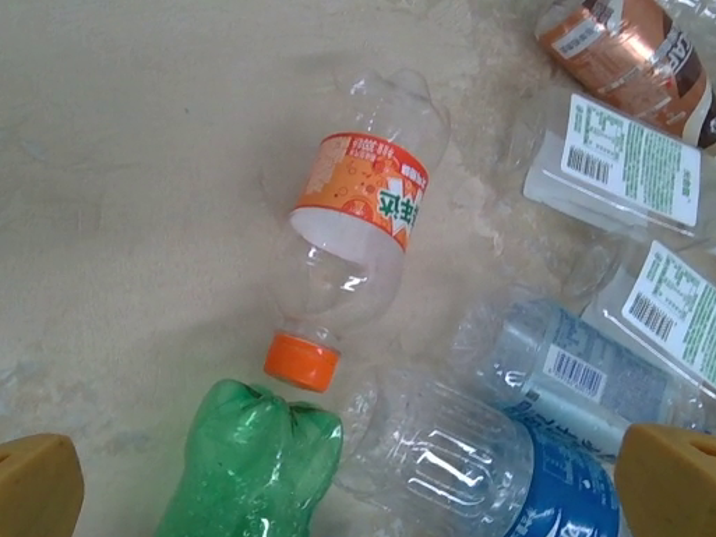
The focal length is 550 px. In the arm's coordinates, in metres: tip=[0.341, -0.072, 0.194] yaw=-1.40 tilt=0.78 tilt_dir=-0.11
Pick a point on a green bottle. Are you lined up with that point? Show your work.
Green bottle: at (239, 508)
Spot straight below the gripper: (254, 431)
Error right in the image ~ -0.004 m
Error up in the image ~ -0.027 m
Image right, in the arm's axes = (cos(yaw), sin(yaw)) = (cos(-1.40), sin(-1.40)) = (0.170, -0.985)
Image up, in the arm's axes = (-sin(yaw), cos(yaw)) = (0.985, 0.170)
Move = error right * image right + error up * image up = -0.004 * (0.170, -0.985) + (-0.027) * (0.985, 0.170) = (-0.027, -0.001) m
Goal = tip + move = (0.341, -0.072) + (-0.027, -0.001) = (0.314, -0.073) m
Distance to move = sqrt((-0.027)**2 + (-0.001)**2) = 0.027 m
Lined up (within 0.02 m)? 0.027 >= 0.02, so no
